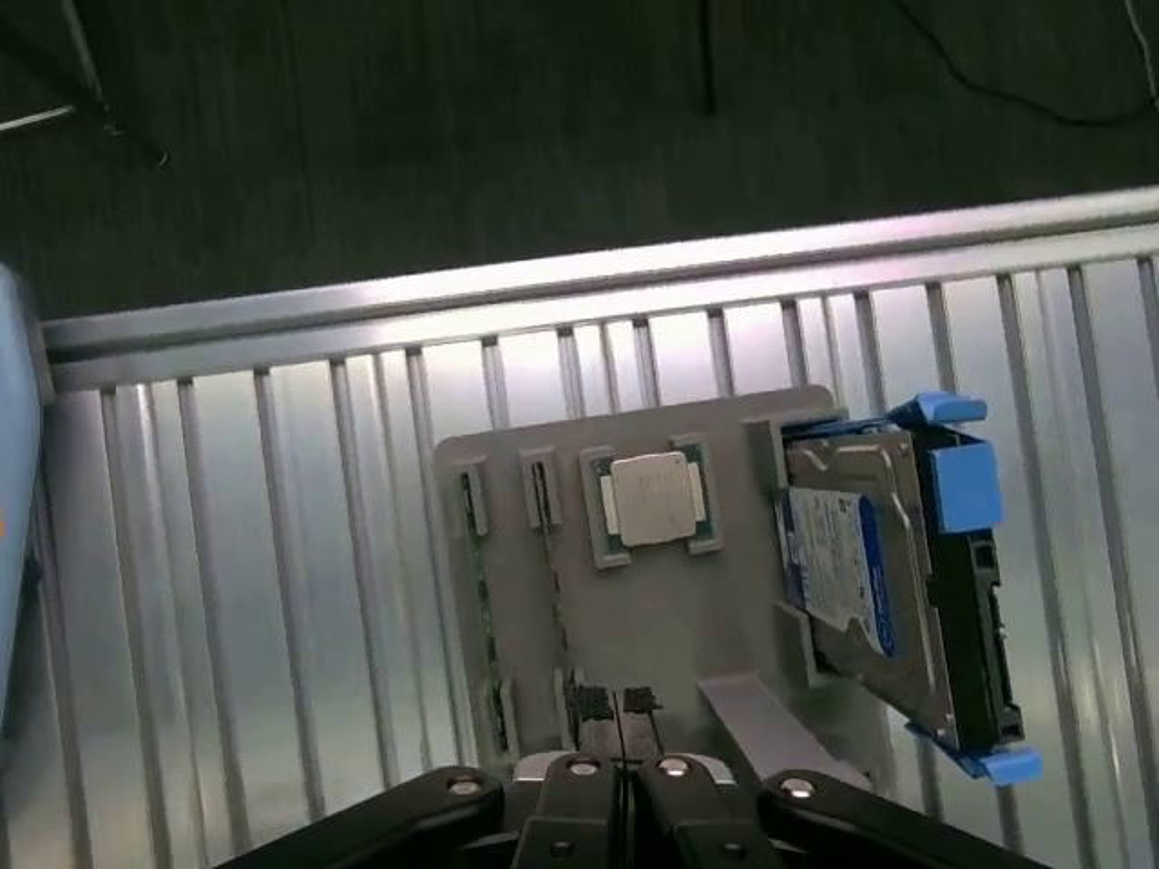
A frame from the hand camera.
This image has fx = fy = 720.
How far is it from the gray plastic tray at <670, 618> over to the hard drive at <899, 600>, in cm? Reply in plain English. The straight-line distance between the gray plastic tray at <670, 618> and the hard drive at <899, 600> is 14.1 cm.
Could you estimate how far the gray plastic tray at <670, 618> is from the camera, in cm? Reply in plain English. The distance from the camera to the gray plastic tray at <670, 618> is 36.3 cm.
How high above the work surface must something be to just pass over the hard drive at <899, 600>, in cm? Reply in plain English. Measured up from the work surface, the highest point of the hard drive at <899, 600> is at 16.1 cm.
